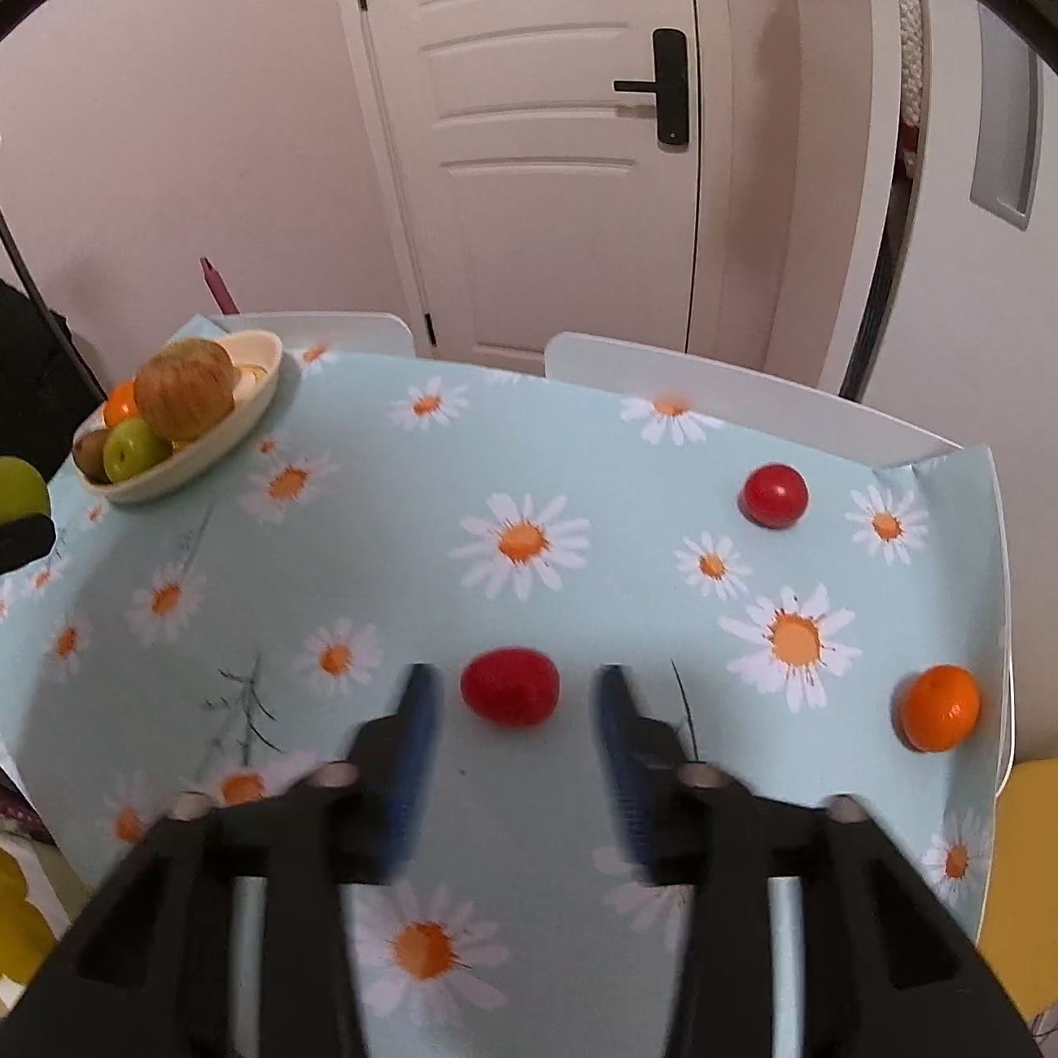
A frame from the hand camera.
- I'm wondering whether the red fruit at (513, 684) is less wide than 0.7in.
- No.
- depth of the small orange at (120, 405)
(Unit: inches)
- Seen from the camera, the small orange at (120, 405) lies at a depth of 11.9in.
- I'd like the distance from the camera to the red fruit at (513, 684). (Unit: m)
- The red fruit at (513, 684) appears at a camera distance of 0.163m.
